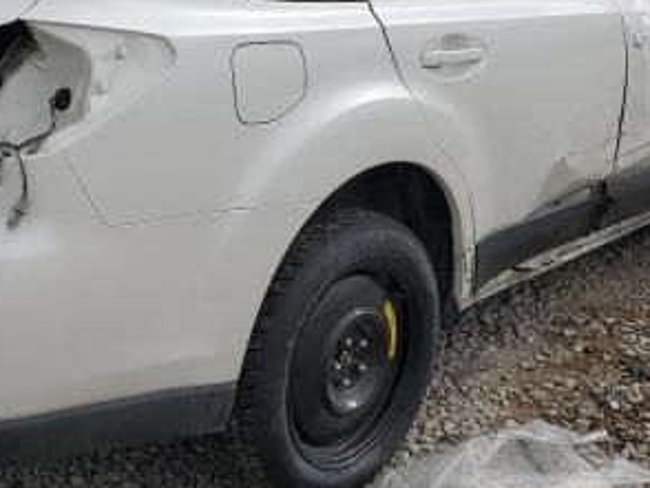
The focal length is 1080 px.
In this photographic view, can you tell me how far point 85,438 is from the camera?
6.93ft

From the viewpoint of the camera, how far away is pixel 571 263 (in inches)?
176

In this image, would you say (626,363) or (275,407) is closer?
(275,407)

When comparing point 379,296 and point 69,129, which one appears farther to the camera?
point 379,296

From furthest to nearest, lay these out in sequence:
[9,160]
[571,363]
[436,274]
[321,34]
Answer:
[571,363]
[436,274]
[321,34]
[9,160]

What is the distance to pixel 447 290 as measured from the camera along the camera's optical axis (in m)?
3.00

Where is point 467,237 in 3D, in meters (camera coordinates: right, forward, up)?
(0.37, 2.92, 0.02)

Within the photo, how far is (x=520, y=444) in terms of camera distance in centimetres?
312

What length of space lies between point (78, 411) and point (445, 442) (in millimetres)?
1332

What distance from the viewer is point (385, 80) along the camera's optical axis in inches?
98.4

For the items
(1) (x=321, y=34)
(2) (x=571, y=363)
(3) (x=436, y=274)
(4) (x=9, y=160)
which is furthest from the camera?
(2) (x=571, y=363)

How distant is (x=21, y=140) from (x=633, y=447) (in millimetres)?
2019

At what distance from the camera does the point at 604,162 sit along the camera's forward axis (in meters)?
3.44

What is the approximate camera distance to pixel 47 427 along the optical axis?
80.3 inches

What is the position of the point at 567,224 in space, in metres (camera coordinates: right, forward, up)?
(0.73, 3.39, 0.07)

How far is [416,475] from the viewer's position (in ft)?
9.67

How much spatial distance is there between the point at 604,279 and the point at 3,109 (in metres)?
2.95

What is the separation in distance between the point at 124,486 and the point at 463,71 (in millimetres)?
1360

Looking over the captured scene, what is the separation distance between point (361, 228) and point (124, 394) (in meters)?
0.72

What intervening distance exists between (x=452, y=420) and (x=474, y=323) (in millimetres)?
713

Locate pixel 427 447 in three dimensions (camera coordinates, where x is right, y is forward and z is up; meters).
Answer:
(0.28, 3.09, -0.56)

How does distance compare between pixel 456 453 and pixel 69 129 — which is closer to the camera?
pixel 69 129

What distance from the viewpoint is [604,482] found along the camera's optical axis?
9.76 ft
